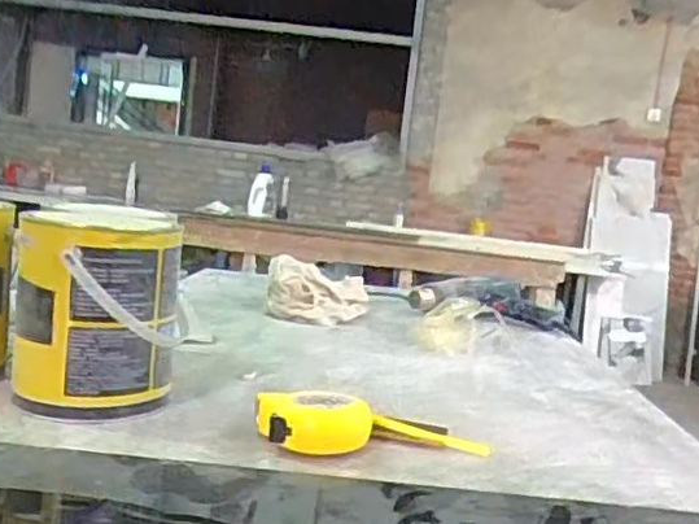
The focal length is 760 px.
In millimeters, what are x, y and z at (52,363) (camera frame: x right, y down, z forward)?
(-251, 86, 658)

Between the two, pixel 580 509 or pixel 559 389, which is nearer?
pixel 580 509

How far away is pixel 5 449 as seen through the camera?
0.573m

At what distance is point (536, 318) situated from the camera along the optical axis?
4.449 feet

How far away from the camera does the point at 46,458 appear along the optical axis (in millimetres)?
561

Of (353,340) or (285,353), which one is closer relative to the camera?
(285,353)

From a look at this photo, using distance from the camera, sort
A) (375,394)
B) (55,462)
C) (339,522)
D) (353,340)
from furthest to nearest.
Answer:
(353,340), (375,394), (55,462), (339,522)

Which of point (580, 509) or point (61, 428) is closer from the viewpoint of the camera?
point (580, 509)

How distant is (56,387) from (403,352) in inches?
20.29

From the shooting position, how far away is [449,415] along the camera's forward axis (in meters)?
0.780

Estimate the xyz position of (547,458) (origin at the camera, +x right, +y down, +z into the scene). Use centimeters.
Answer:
(18.2, 18.0, 69.0)

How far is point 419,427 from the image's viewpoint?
693 millimetres

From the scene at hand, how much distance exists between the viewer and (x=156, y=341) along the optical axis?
685 millimetres

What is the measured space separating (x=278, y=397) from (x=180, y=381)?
177mm

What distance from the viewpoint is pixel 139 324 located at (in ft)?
2.199

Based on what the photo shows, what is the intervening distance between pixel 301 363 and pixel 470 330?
27.1cm

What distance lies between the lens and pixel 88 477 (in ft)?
1.768

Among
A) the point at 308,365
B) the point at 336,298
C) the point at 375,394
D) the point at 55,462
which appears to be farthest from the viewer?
the point at 336,298

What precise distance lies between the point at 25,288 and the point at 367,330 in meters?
0.619

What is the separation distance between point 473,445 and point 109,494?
1.068ft

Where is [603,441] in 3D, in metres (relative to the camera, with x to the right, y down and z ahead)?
(0.253, 0.179, 0.747)

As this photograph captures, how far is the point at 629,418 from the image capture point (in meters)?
0.861

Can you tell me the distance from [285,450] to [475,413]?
0.825 feet
